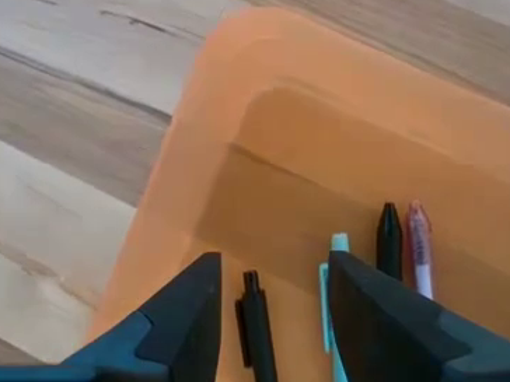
> If a laser pointer's dot moved from the pink pen near x=419, y=225 to the black pen near x=251, y=309 on a screen displaying this picture, would it travel left or right?
(a) left (b) right
(a) left
> A gripper sweeps horizontally across the image from the right edge to the left edge. Which does it pass first, the black pen near x=251, y=309 or the pink pen near x=419, y=225?
(a) the pink pen (b) the black pen
(a) the pink pen
